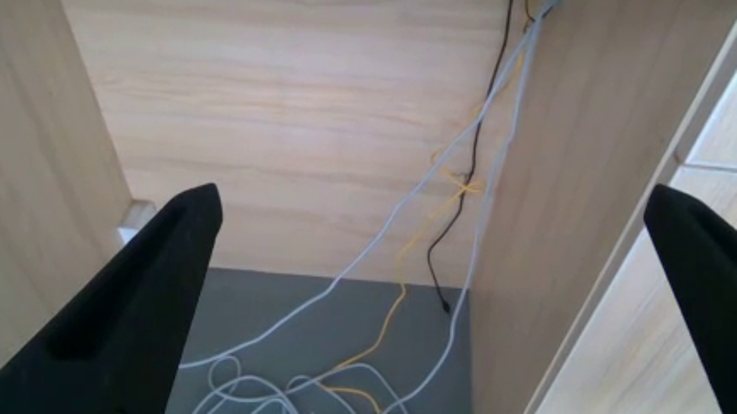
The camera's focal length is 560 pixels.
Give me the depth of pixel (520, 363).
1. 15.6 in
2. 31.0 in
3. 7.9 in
2.
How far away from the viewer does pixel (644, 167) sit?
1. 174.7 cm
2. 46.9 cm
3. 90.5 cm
2.
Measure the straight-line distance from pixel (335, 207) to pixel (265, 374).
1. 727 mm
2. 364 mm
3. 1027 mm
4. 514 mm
2.
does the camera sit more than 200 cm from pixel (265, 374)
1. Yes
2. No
2.
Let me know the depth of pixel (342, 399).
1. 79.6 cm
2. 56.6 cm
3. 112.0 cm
3.
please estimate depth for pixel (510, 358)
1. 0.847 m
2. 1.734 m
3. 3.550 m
1.
